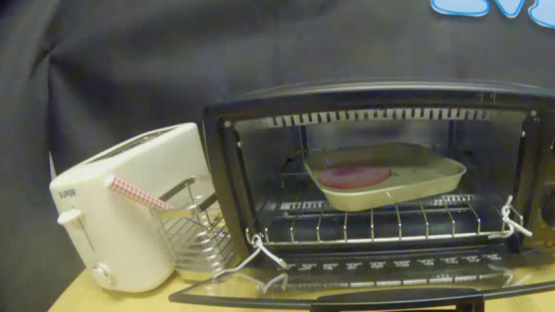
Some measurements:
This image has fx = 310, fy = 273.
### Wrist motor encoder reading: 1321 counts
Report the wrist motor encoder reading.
The wrist motor encoder reads 1321 counts.

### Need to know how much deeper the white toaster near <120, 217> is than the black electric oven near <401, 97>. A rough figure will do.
0.10 metres.

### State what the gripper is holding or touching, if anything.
No gripper or held object is clearly visible

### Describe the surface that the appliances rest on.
They rest on a yellowish tabletop.

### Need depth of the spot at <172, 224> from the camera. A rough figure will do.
0.34 metres.

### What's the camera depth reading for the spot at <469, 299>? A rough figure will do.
0.11 metres.

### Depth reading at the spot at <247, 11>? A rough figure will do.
0.55 metres.

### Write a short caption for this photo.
Open toaster oven beside a white toaster

